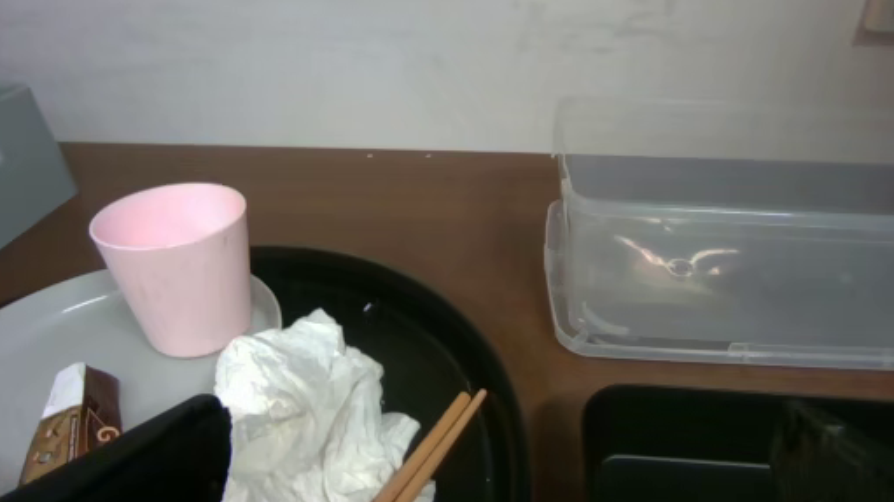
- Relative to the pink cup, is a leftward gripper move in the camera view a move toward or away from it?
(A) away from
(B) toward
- (B)
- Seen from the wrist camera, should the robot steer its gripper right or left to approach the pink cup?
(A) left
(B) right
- (A)
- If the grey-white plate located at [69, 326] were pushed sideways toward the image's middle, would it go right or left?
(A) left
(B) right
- (B)
